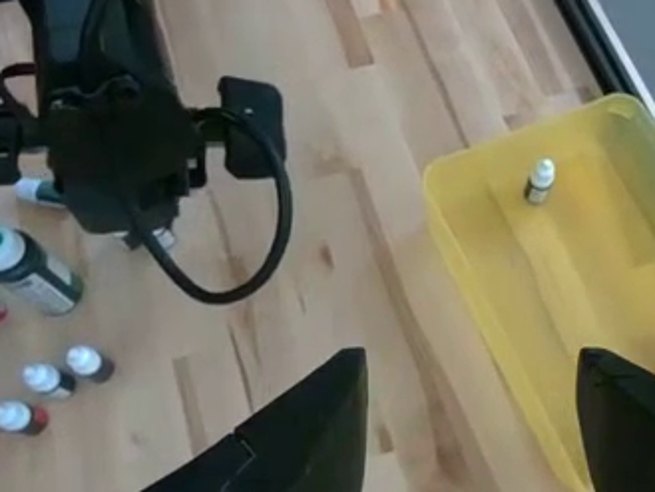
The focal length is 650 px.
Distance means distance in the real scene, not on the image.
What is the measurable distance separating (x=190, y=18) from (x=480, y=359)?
0.395 m

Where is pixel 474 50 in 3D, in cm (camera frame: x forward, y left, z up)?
(57.9, -13.4, 17.6)

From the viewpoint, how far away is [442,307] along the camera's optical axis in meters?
0.484

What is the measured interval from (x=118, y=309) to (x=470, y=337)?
0.260 metres

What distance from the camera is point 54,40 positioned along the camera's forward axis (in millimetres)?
278

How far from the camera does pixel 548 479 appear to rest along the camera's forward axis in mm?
429

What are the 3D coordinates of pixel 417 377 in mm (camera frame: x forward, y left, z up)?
(465, -66, -95)

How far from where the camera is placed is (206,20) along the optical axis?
1.993 ft

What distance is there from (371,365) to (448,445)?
7.9 cm

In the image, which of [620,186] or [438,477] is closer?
[438,477]

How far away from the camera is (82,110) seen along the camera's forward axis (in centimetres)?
29.1

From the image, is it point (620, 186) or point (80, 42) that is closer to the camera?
point (80, 42)

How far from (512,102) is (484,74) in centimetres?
3.7

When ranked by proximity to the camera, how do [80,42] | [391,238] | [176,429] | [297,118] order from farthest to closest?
[297,118]
[391,238]
[176,429]
[80,42]

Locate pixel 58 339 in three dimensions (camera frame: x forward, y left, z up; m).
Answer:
(0.495, 0.190, -0.068)

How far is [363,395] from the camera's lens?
9.4cm

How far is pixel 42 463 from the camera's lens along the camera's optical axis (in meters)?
0.460

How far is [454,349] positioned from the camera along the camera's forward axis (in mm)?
471

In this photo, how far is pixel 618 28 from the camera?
1648 millimetres

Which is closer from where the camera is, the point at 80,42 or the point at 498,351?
the point at 80,42

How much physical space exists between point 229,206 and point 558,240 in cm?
26.2

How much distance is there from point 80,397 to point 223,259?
0.137 meters

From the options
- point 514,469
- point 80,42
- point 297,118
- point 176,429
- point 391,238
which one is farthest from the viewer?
point 297,118
